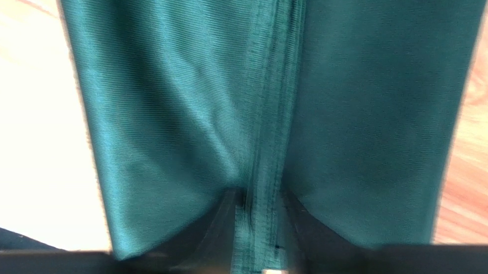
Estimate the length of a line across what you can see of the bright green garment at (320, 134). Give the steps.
Actual size: about 15.5 cm
Endpoints: (90, 134), (451, 134)
Apparent size = 451 - 90 = 361 px
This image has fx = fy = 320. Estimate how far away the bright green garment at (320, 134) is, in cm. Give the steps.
Distance = focal length * actual size / apparent size = 320 * 15.5 / 361 = 13.7 cm
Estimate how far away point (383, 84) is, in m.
0.126
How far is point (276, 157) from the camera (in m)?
0.136
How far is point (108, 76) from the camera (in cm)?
12.4
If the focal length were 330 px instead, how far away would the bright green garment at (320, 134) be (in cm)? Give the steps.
Distance = focal length * actual size / apparent size = 330 * 15.5 / 361 = 14.2 cm
